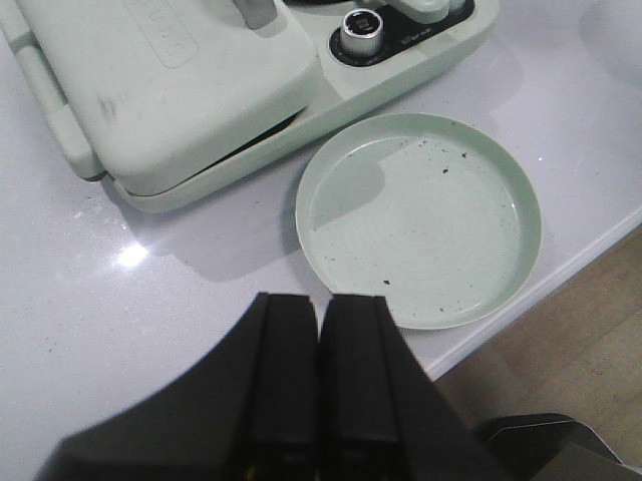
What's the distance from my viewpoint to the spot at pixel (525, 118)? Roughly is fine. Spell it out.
Forty-four centimetres
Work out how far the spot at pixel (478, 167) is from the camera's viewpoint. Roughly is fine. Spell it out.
Forty-one centimetres
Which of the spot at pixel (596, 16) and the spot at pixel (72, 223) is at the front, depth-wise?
The spot at pixel (72, 223)
